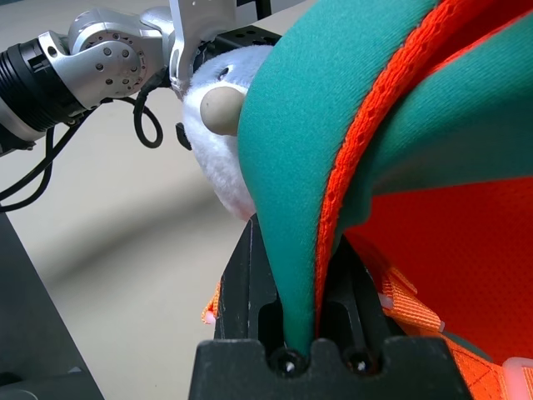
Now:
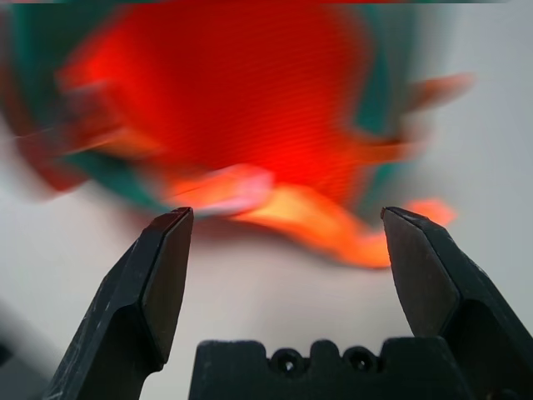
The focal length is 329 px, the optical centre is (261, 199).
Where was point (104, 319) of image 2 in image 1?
on the gripper
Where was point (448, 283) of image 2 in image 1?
on the gripper
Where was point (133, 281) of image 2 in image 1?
on the gripper
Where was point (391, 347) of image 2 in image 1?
on the gripper
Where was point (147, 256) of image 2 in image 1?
on the gripper
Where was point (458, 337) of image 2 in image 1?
on the gripper
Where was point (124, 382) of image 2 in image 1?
on the gripper
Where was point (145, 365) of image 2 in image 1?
on the gripper
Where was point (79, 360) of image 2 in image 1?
on the gripper
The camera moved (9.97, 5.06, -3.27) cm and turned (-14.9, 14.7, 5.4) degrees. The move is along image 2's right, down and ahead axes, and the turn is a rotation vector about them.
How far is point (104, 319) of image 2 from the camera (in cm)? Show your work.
Same point in image 1: it moves with the camera, so can't triangulate
Estimated depth ≈ 7.0 cm
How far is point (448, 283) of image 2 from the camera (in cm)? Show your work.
Same point in image 1: it moves with the camera, so can't triangulate
Estimated depth ≈ 8.0 cm
